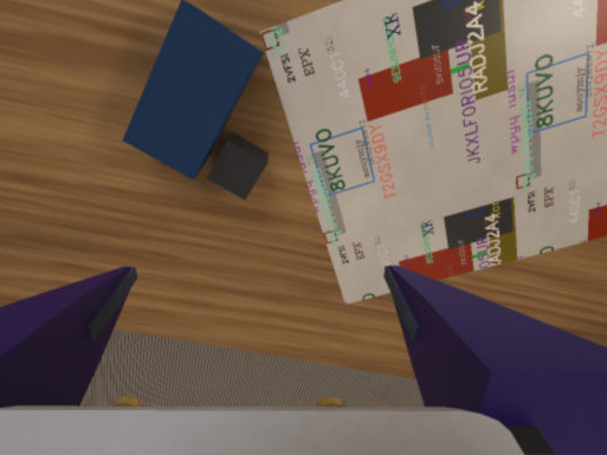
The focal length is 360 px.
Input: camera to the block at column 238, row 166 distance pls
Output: About 22 centimeters
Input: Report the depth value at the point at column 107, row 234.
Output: About 26 centimeters
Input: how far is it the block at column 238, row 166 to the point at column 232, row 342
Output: About 17 centimeters
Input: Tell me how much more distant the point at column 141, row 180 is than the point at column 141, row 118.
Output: About 5 centimeters
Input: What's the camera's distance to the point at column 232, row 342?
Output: About 31 centimeters
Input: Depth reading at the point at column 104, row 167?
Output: About 24 centimeters
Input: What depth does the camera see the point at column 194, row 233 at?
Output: About 27 centimeters
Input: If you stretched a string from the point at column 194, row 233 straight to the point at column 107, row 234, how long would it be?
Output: About 7 centimeters
